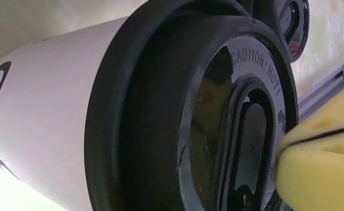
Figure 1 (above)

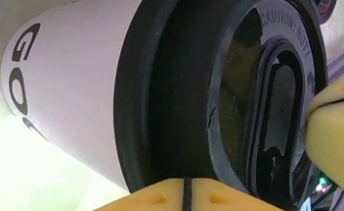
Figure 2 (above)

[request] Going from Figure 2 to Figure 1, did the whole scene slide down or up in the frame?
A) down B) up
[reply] A
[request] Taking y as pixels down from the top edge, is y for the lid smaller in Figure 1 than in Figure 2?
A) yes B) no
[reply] B
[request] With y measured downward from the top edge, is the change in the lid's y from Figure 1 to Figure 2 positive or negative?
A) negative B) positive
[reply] A
